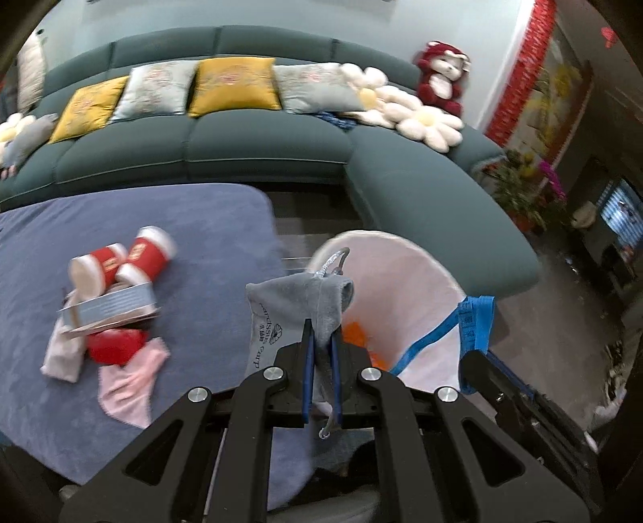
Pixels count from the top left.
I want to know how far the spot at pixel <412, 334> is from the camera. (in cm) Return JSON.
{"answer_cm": 40.8}
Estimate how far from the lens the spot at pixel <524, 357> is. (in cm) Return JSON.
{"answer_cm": 92.2}
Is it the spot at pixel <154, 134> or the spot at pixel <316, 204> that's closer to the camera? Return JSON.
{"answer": "spot at pixel <154, 134>"}
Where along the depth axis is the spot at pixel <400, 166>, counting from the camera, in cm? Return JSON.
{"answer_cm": 90.9}
